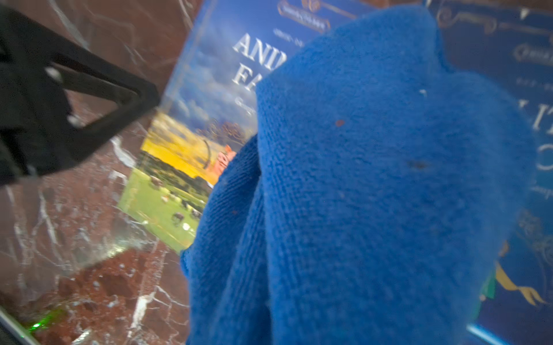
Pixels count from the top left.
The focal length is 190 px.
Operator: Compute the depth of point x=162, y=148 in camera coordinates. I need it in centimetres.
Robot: 17.6 centimetres
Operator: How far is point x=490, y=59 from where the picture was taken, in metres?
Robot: 0.116 metres
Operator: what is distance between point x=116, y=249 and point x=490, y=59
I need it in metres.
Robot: 0.326 metres
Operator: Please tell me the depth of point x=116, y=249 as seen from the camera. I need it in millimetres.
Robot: 194 millimetres
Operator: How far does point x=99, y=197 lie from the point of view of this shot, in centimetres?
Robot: 19.5 centimetres
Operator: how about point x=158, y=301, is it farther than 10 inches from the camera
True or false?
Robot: false
